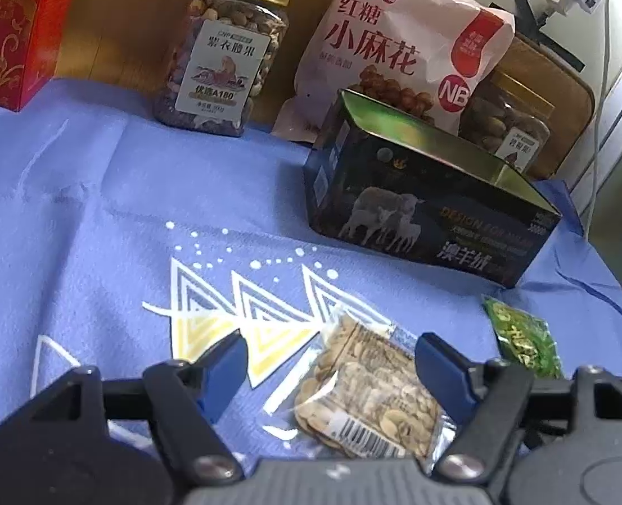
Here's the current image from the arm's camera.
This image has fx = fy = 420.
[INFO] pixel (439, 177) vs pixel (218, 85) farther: pixel (218, 85)
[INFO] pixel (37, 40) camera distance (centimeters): 25.8
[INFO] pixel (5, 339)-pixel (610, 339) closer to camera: pixel (5, 339)
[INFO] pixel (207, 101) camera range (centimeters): 35.7
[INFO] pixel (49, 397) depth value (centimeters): 7.6
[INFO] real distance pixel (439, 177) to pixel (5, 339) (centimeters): 28.0
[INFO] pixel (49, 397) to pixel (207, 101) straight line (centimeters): 33.0
